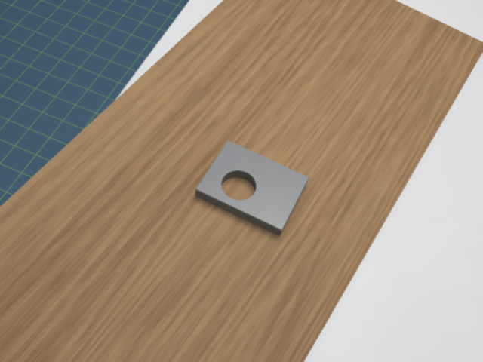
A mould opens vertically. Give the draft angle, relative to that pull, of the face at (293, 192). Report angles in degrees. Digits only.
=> 90
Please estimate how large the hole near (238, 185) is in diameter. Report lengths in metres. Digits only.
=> 0.030
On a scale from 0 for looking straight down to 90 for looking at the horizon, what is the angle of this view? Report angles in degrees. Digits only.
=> 34
